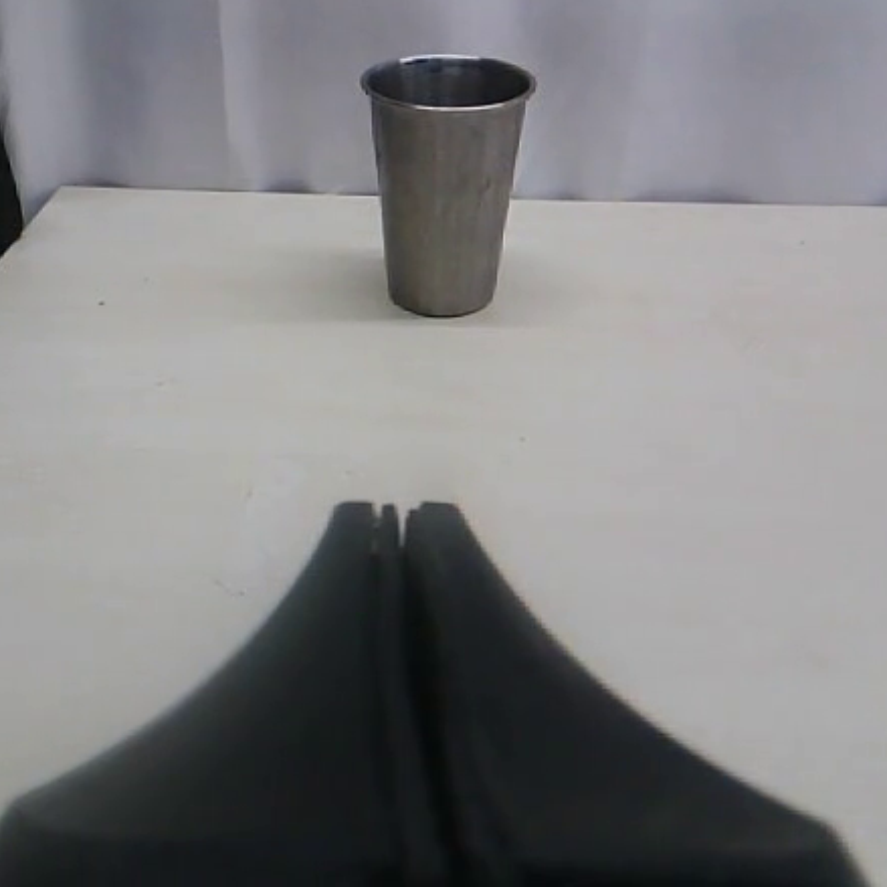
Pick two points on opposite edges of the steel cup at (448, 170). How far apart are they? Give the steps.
Actual size ≈ 14.7 cm
Endpoints: (448, 55), (448, 316)
Size in pixels = 316 − 55 = 261 px
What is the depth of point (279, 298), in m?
0.568
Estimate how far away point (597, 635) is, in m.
0.360
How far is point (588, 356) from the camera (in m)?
0.521
